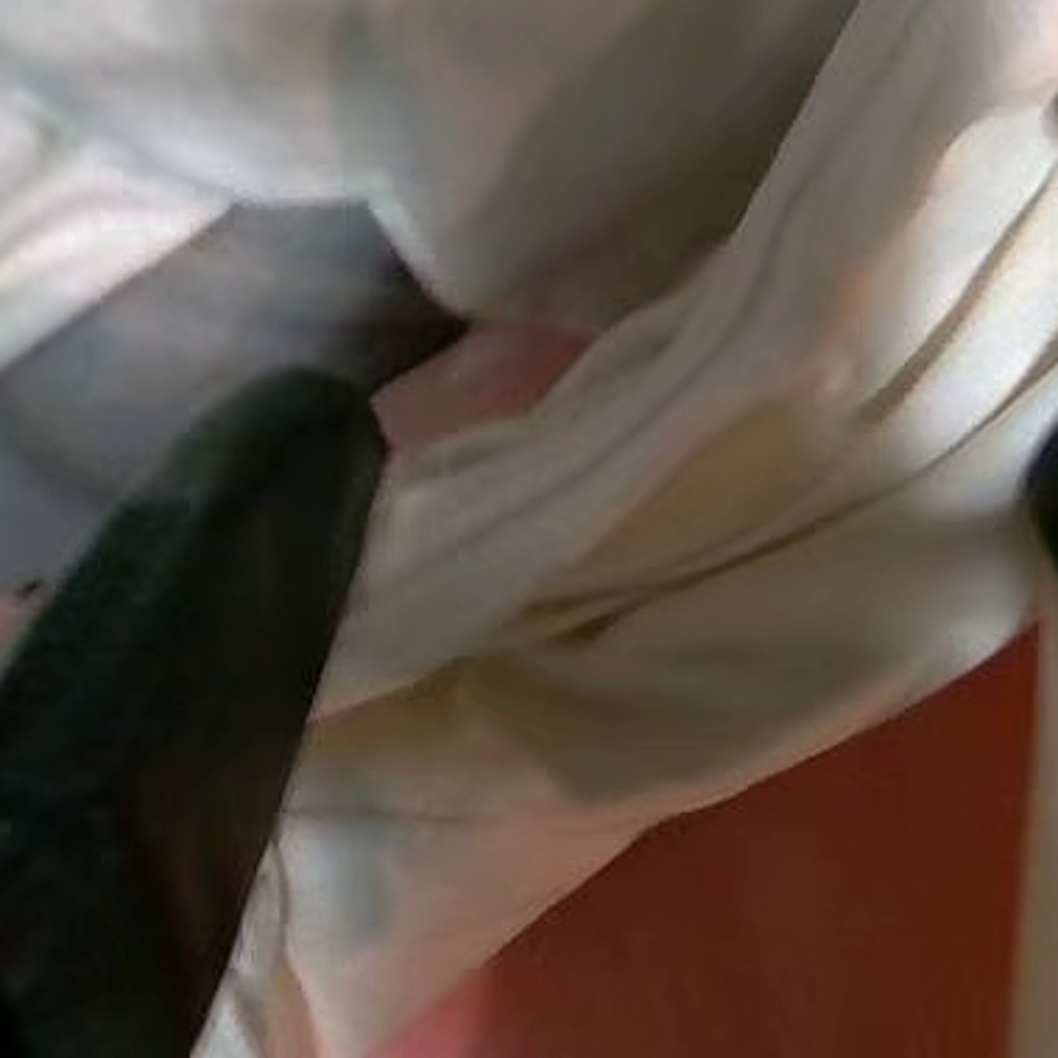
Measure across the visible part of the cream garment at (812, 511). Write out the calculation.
Actual span ~ 4.6 cm
Edges: (611, 335), (982, 661)
Span in pixels = sqrt((982 - 611)**2 + (661 - 335)**2) = 494 px
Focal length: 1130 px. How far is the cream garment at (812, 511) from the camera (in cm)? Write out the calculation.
Distance from the camera = focal length * actual span / span in pixels = 1130 * 4.6 / 494 = 10.5 cm
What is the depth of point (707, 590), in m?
0.106
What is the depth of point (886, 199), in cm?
8.9
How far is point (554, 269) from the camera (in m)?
0.161
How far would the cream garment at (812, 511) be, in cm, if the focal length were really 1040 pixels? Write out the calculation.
Distance from the camera = focal length * actual span / span in pixels = 1040 * 4.6 / 494 = 9.7 cm
